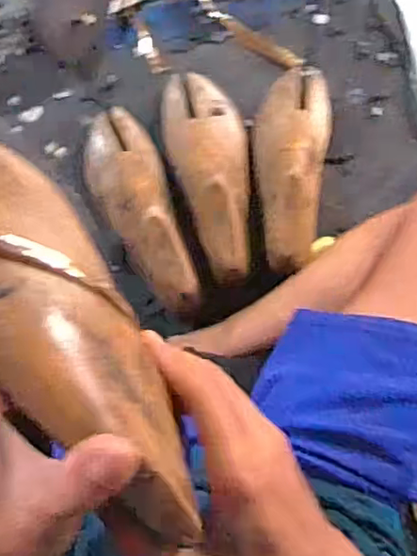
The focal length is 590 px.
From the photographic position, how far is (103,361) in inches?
9.82

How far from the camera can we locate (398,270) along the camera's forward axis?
22.19 inches

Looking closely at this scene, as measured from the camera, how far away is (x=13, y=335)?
232 mm

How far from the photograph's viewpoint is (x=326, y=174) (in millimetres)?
672

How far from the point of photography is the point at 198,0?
2.260ft

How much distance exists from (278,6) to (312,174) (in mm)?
217

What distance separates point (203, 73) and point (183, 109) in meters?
0.05

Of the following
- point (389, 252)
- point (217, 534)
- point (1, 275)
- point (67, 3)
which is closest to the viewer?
point (1, 275)

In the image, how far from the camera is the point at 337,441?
50.7 centimetres

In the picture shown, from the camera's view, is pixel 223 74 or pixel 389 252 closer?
pixel 389 252

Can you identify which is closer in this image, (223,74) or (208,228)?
(208,228)

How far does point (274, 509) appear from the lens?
0.30 meters

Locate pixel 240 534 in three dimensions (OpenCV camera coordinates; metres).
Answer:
(0.015, 0.125, 0.295)

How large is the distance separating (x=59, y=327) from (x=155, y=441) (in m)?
0.07

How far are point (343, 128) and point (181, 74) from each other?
0.19m

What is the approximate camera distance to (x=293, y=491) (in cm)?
31.3

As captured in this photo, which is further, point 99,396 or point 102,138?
point 102,138

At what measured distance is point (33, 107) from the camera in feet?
2.21

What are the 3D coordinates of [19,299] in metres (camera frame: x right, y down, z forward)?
(-0.077, 0.009, 0.233)

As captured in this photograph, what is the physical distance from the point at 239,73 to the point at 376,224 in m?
0.23

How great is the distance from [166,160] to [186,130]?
43 mm

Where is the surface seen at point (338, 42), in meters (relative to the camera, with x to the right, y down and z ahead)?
(0.146, -0.266, 0.671)

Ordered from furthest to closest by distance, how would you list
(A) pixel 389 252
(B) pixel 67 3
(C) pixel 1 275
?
(B) pixel 67 3
(A) pixel 389 252
(C) pixel 1 275
